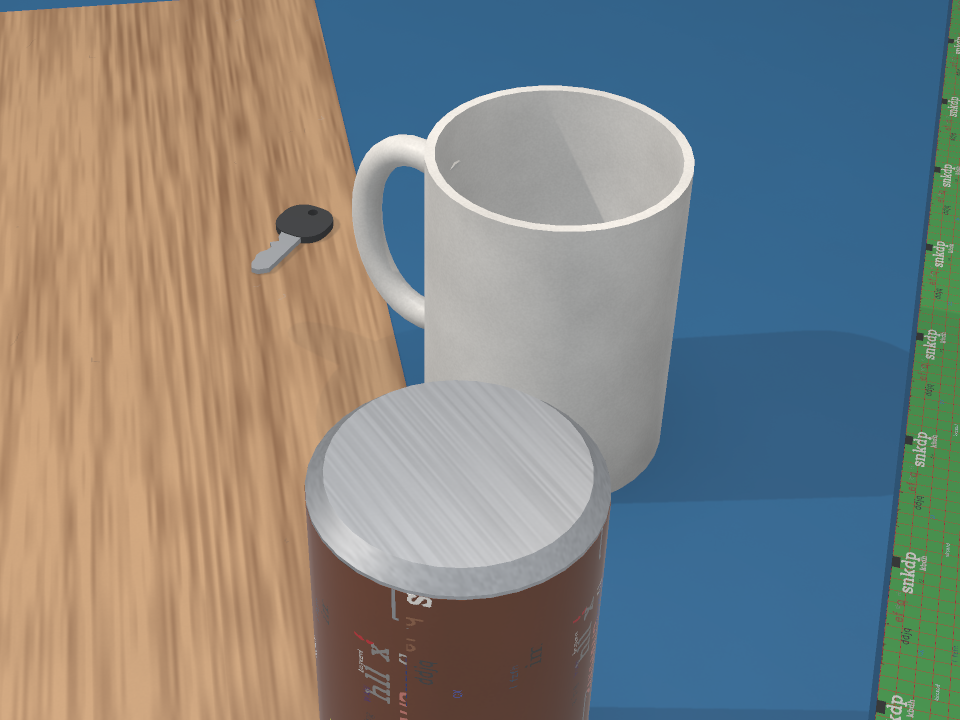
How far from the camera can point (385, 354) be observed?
56.2cm

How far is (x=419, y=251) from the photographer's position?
611mm

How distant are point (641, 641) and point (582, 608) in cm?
12.8

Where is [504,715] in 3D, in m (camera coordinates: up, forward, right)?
(-0.077, 0.347, 0.005)

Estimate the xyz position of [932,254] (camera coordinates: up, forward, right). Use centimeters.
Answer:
(14.0, 212.5, 60.1)

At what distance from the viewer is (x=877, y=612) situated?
1.561 feet

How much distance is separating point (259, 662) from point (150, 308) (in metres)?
0.172

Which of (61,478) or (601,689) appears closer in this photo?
(601,689)

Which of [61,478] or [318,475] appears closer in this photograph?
[318,475]

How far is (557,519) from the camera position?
13.03 inches

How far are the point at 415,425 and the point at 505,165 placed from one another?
179 millimetres

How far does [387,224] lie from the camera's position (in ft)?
2.049

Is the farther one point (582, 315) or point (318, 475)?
point (582, 315)

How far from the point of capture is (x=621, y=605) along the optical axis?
0.476 m

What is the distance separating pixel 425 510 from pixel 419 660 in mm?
31

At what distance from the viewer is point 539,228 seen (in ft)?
1.446

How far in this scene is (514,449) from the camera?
347mm

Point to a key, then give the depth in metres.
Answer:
[293, 234], 0.612 metres
